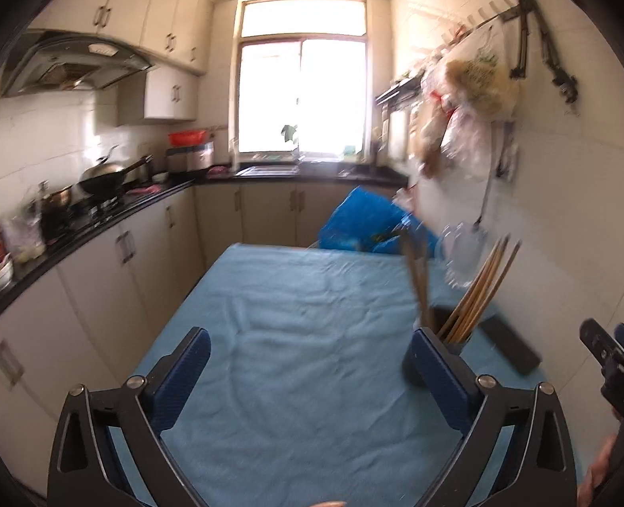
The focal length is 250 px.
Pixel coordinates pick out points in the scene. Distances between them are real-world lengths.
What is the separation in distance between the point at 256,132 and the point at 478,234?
2.022m

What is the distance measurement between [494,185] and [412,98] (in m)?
0.971

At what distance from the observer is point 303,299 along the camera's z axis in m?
0.479

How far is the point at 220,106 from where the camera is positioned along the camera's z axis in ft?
5.713

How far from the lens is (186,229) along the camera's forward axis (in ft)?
4.836

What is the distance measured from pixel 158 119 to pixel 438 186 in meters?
1.892

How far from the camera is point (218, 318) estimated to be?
0.409 metres

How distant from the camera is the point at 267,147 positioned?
2.022 m

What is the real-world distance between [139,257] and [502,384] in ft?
4.584

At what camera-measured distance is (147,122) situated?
1.315 metres

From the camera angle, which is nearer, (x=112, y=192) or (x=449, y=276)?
(x=449, y=276)

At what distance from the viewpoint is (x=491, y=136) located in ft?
1.847

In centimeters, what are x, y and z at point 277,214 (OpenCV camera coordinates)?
(-22.7, -26.0, 159.6)

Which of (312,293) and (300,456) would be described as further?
(312,293)

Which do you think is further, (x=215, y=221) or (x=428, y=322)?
(x=215, y=221)

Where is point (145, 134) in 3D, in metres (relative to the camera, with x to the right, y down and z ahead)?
(-1.340, -0.972, 1.461)

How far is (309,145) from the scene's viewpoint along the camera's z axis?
6.551 ft
